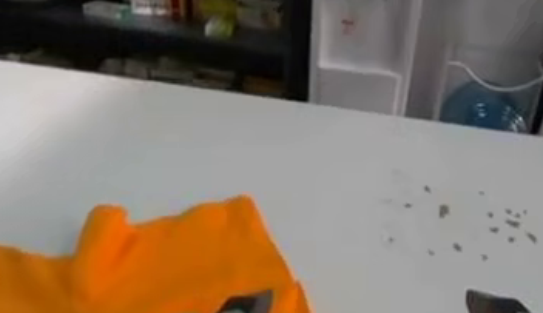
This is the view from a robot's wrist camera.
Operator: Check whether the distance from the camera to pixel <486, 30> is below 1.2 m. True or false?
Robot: False
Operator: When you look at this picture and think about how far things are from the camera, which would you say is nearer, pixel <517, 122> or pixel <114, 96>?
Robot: pixel <114, 96>
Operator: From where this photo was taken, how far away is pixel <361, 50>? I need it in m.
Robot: 1.47
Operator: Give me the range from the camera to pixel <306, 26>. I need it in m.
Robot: 1.56
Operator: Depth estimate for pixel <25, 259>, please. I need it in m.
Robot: 0.35
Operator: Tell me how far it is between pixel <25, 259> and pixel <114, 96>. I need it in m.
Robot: 0.25
